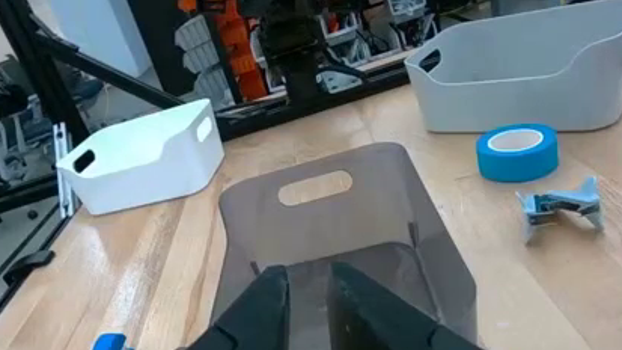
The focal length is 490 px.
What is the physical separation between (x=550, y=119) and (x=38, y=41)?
653 mm

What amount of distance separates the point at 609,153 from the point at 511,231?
0.416 ft

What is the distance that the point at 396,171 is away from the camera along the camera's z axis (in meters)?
0.358

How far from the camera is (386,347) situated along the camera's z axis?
69 millimetres

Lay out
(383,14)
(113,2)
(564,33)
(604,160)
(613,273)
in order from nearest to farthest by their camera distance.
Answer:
(613,273) < (604,160) < (564,33) < (383,14) < (113,2)

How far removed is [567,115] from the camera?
0.466m

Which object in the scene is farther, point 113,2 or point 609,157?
point 113,2

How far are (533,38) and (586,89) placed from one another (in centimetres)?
13.8

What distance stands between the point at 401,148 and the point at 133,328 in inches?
10.09

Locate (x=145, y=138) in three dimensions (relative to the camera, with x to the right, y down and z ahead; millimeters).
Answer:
(-241, -53, 686)

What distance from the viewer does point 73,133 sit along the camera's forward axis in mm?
725

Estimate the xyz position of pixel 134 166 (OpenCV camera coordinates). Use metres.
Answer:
(-0.217, -0.010, 0.578)

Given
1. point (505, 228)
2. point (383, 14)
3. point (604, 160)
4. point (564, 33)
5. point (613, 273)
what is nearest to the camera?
point (613, 273)

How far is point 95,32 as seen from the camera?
196.06 inches

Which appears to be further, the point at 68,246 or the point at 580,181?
the point at 68,246

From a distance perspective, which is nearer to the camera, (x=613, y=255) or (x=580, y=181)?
(x=613, y=255)

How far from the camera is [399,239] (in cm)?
38.5

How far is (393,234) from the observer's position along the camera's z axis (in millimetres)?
385

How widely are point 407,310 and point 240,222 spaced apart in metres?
0.296

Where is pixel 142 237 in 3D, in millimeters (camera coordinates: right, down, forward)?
(-192, 71, 530)

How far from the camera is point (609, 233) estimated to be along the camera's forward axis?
336 mm

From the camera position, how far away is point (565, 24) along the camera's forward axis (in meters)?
0.540

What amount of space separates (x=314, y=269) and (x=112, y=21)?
5.260 meters
